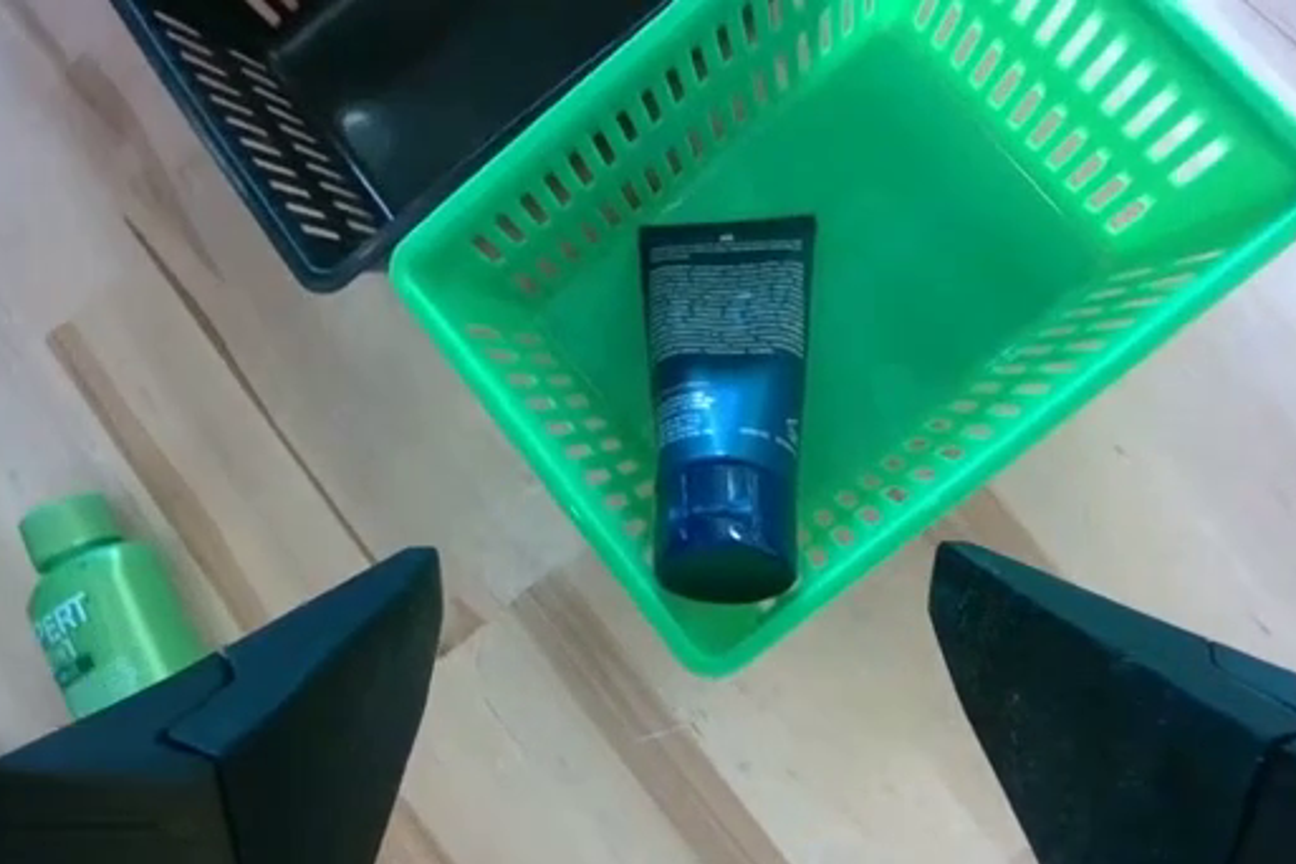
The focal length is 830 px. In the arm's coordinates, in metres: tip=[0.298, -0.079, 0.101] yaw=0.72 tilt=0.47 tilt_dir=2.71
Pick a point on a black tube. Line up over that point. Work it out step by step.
Black tube: pixel (723, 402)
Spot straight below the gripper: (737, 571)
Offset right in the picture ≈ -0.004 m
Offset up in the picture ≈ 0.034 m
Picture right, in the arm's axes = (cos(yaw), sin(yaw)) = (cos(0.72), sin(0.72)) = (0.752, 0.659)
Picture up, in the arm's axes = (-sin(yaw), cos(yaw)) = (-0.659, 0.752)
Move = offset right × picture right + offset up × picture up = -0.004 × (0.752, 0.659) + 0.034 × (-0.659, 0.752) = (-0.025, 0.023) m
Goal = tip + move = (0.298, -0.079) + (-0.025, 0.023) = (0.273, -0.056) m
Length of the move = √((-0.025)² + 0.023²) = 0.034 m
Lined up before moving (within 0.02 m)? 0.034 ≥ 0.02, so no
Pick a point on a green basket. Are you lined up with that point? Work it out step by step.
Green basket: pixel (1140, 228)
Spot straight below the gripper: (737, 571)
Offset right in the picture ≈ 0.090 m
Offset up in the picture ≈ 0.075 m
Picture right, in the arm's axes = (cos(yaw), sin(yaw)) = (cos(0.72), sin(0.72)) = (0.752, 0.659)
Picture up, in the arm's axes = (-sin(yaw), cos(yaw)) = (-0.659, 0.752)
Move = offset right × picture right + offset up × picture up = 0.090 × (0.752, 0.659) + 0.075 × (-0.659, 0.752) = (0.018, 0.116) m
Goal = tip + move = (0.298, -0.079) + (0.018, 0.116) = (0.316, 0.037) m
Length of the move = √(0.018² + 0.116²) = 0.117 m
Lined up (within 0.02 m)? 0.117 ≥ 0.02, so no
